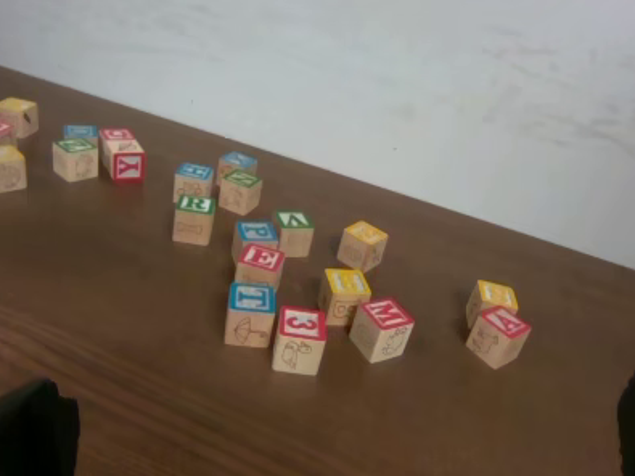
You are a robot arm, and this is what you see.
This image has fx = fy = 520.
How far from the camera would you say the block located at (x=301, y=336) is? No need to be exact.

328 mm

How much is the width of the block located at (x=301, y=336)? No need to be exact.

29 mm

The block located at (x=301, y=336): how long? No need to be exact.

41 mm

